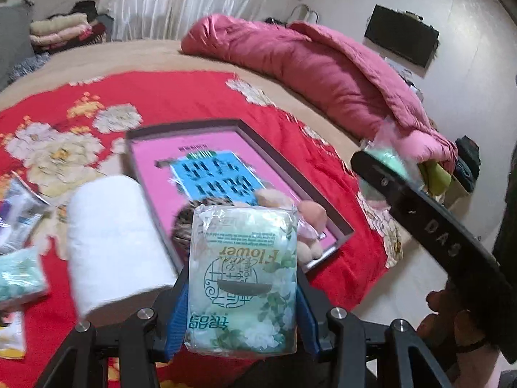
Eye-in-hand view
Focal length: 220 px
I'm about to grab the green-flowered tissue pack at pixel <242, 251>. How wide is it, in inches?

Roughly 2.0 inches.

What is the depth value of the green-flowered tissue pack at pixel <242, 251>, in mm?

Roughly 101 millimetres.

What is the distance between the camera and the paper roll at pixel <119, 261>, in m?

Roughly 0.133 metres.

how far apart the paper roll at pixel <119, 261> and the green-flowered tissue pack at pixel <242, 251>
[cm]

Roughly 9.2 centimetres.

